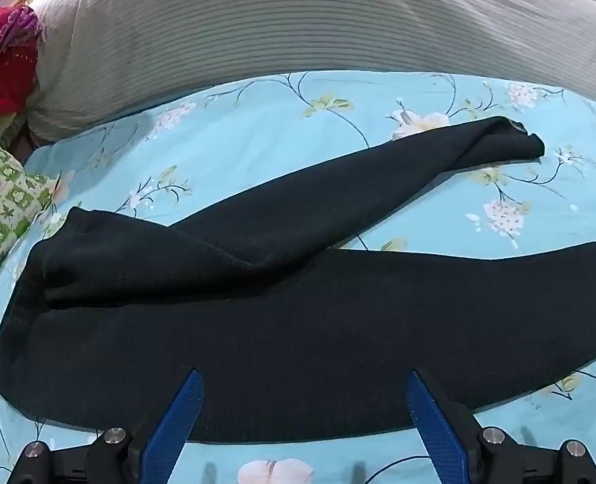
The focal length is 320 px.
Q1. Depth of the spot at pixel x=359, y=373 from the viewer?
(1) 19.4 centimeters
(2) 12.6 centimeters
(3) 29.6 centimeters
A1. 1

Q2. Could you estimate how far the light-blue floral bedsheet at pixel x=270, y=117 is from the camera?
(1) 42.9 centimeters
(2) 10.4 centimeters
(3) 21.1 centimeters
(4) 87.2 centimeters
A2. 1

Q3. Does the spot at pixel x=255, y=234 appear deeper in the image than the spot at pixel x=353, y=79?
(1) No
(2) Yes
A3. 1

